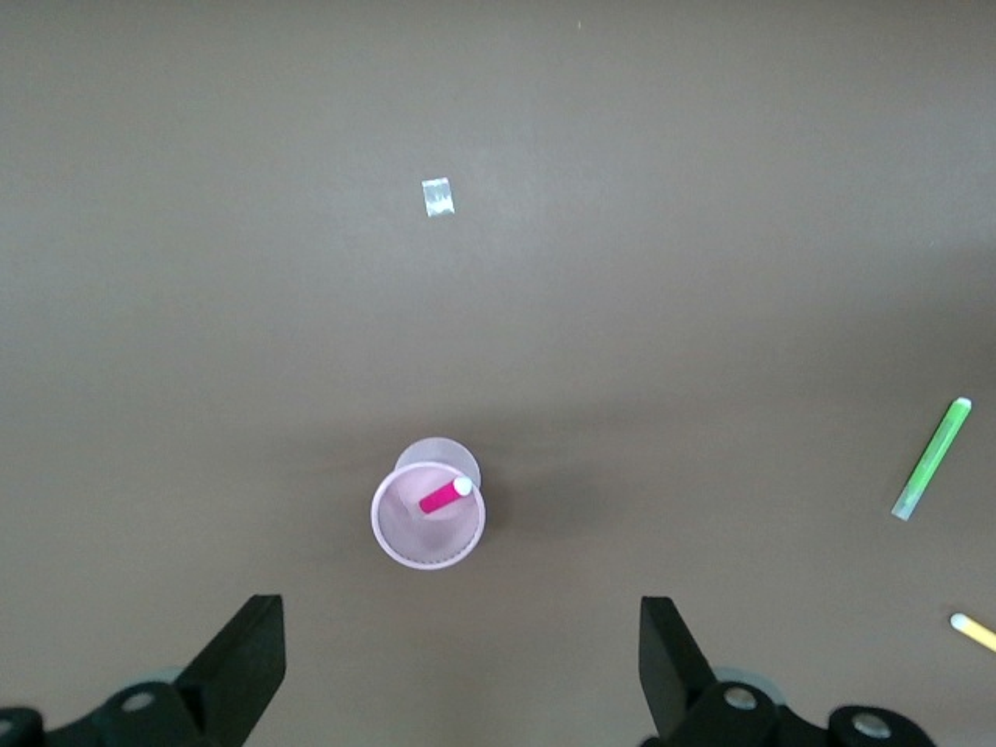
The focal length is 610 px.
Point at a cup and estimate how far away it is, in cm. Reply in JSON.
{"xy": [433, 540], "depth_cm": 52.3}
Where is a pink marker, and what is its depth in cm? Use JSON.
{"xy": [461, 486], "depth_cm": 46.8}
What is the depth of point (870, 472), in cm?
59.0
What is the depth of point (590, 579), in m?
0.594
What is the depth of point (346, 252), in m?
0.539
